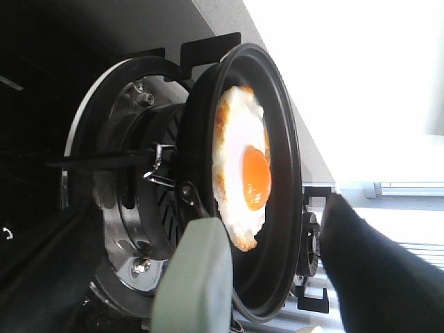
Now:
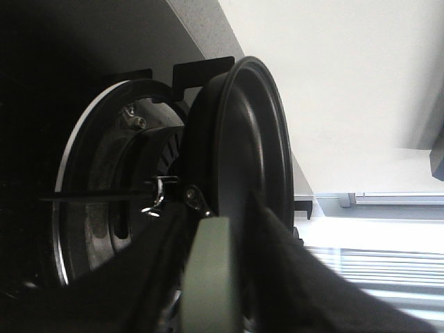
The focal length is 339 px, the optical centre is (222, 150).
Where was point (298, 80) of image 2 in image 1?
[317, 63]
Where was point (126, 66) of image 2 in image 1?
[135, 45]
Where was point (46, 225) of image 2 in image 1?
[55, 192]
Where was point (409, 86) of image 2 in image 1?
[434, 68]
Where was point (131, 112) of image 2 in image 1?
[139, 89]
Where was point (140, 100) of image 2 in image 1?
[148, 77]
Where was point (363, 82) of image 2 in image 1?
[385, 64]
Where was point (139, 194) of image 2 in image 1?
[138, 161]
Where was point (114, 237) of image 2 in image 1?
[122, 207]
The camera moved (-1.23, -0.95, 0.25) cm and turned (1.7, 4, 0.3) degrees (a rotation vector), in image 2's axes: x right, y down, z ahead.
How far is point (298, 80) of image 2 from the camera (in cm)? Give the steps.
Match in image 1: (317, 63)
Lens distortion: small
Corrected for the turn = (317, 63) rotated by (-1.7, -4, -0.3) degrees = (291, 75)
Shift in x = 291 − 298 = -7 px, too small to triangulate
Estimated depth ≈ 56.2 cm
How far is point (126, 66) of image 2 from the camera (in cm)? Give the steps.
Match in image 1: (135, 45)
Lens distortion: small
Corrected for the turn = (135, 45) rotated by (-1.7, -4, -0.3) degrees = (110, 54)
Shift in x = 110 − 126 = -16 px
Pixels from centre = 110 − 222 = -112 px
Depth = (focal length × move right − pixels from centre × move ahead) ÷ shift = (339 × (-1.23) − (-112) × 0.25) ÷ (-16) = (-416.97 − (-28)) ÷ (-16) = -388.97 ÷ (-16) = 24.3 cm
